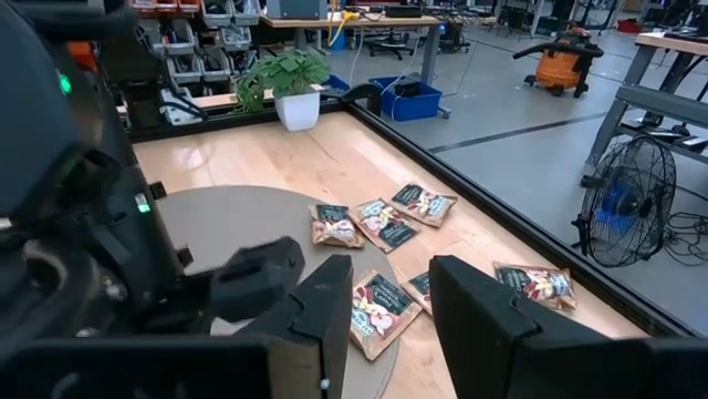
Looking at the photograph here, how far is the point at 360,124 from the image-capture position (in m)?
0.688

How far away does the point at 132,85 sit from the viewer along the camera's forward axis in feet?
1.789

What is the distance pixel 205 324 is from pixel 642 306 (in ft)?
1.233

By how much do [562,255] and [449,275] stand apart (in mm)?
361

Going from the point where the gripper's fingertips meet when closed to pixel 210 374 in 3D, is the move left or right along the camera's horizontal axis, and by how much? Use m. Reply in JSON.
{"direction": "left", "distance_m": 0.025}

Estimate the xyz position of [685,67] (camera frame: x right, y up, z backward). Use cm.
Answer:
(206.2, 83.9, -222.1)

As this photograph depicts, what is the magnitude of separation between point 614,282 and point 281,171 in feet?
1.410

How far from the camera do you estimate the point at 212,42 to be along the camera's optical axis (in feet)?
6.684

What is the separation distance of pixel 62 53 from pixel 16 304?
0.098 meters

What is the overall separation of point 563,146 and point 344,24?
1729mm

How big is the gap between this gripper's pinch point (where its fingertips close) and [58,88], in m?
0.119

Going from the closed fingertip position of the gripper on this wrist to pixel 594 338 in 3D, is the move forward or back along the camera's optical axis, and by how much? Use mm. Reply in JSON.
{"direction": "back", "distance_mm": 52}

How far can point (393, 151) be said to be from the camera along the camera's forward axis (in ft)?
1.993

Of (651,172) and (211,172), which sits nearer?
(211,172)

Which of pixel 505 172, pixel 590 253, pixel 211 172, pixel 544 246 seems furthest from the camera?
pixel 505 172

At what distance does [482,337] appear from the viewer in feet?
0.231

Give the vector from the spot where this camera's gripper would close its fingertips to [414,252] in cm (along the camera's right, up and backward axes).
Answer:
(5.5, -3.9, -29.4)

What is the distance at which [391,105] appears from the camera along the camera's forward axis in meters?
2.720

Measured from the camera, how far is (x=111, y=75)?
1.672 feet

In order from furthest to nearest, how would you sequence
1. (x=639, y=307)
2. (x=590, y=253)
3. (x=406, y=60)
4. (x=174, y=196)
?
(x=406, y=60)
(x=590, y=253)
(x=174, y=196)
(x=639, y=307)

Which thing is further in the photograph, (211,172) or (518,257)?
(211,172)

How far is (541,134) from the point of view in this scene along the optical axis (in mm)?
2693

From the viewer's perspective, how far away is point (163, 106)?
600mm

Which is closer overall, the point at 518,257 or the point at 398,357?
the point at 398,357

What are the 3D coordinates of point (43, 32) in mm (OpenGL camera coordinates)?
(-118, 64, -134)

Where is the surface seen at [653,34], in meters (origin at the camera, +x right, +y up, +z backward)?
(1.620, 0.905, -1.931)

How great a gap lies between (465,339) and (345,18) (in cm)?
236.2
